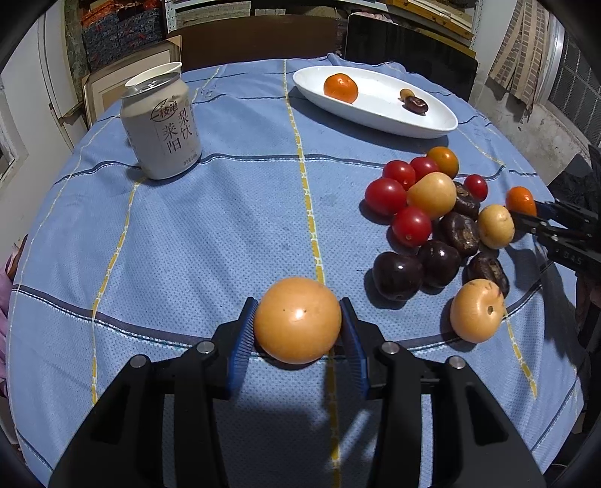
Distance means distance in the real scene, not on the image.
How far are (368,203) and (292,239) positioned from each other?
2.50 inches

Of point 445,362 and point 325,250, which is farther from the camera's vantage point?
point 325,250

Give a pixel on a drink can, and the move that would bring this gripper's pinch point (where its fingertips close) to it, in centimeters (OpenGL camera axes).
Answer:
(162, 126), offset (-10.5, 12.9, -0.9)

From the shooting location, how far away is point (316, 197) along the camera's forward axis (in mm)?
177

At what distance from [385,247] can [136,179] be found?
0.23 m

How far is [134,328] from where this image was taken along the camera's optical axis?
0.11 meters

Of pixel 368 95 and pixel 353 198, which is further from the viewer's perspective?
pixel 368 95

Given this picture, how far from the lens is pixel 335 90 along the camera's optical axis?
24.3 centimetres

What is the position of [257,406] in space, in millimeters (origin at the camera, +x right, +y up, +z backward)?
(-20, -83, -98)

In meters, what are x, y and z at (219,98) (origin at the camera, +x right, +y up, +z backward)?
(-0.117, 0.227, -0.284)

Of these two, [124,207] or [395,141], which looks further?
[395,141]

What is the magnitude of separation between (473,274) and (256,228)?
6.44 inches

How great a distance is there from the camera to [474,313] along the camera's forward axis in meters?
0.10

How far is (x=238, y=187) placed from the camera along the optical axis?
0.18 m

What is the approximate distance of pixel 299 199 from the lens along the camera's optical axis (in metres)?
0.18

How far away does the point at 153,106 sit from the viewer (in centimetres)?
12.3

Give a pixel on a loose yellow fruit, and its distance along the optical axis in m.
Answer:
(477, 311), 0.101 m

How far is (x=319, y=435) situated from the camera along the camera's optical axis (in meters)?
0.09

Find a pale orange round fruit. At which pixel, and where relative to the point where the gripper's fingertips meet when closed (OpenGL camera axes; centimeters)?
(298,320), offset (0.1, 0.4, 3.5)

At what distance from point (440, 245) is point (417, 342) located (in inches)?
2.51
